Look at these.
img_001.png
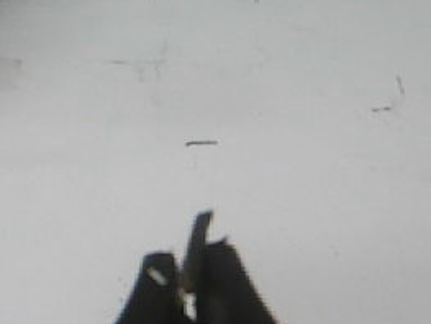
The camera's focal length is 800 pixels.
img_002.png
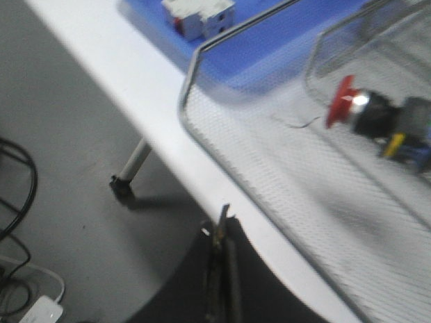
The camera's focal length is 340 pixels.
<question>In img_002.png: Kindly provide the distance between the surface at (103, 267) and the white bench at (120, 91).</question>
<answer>83.2 centimetres</answer>
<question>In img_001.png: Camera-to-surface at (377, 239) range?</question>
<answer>34.3 centimetres</answer>
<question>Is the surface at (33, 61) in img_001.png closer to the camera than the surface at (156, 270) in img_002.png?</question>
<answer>yes</answer>
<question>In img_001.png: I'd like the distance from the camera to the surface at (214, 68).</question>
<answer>43.9 centimetres</answer>
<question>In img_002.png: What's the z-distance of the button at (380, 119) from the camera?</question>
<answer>20.0 centimetres</answer>
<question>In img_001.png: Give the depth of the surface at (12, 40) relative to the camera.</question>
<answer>45.4 centimetres</answer>
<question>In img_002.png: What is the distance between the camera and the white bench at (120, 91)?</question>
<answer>36.5 centimetres</answer>
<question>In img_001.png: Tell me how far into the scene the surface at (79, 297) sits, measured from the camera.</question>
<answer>31.2 centimetres</answer>
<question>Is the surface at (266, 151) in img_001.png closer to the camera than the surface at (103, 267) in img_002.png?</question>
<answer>yes</answer>
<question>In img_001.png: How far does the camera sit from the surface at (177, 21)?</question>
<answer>47.5 centimetres</answer>
